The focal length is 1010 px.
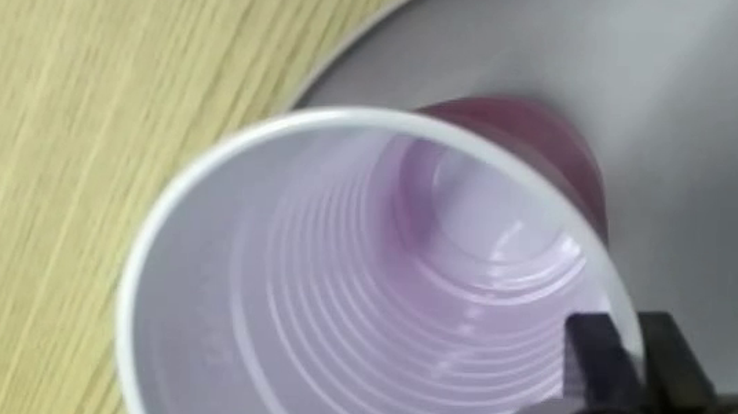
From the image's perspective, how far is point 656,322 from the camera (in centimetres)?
15.9

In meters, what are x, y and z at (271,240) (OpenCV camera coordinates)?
(-0.019, 0.007, 0.202)

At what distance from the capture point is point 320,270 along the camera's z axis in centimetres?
22.1

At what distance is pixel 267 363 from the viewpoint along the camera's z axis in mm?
201

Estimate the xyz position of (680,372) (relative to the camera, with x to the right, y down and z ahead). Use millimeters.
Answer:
(45, 24, 142)

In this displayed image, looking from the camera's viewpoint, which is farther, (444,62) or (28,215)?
(28,215)

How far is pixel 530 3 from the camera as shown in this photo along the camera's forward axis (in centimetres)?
27.5

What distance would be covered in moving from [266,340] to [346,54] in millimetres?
110

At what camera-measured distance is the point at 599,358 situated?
14.8cm

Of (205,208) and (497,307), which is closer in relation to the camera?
(205,208)

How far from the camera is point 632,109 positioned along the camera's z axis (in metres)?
0.279

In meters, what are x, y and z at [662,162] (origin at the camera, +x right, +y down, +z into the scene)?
(0.083, -0.012, 0.281)

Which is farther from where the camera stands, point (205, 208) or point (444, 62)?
point (444, 62)

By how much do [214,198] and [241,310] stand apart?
0.029 metres

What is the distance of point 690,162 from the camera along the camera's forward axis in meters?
0.279

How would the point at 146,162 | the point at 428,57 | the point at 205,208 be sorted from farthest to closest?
the point at 146,162 > the point at 428,57 > the point at 205,208

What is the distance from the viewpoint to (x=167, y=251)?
17.0cm

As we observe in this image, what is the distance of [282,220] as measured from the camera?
0.674 ft

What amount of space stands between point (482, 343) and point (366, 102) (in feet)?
0.259

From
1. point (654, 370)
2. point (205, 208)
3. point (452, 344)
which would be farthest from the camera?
point (452, 344)

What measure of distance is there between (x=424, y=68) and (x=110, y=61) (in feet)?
0.310

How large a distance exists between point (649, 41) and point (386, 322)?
4.22 inches
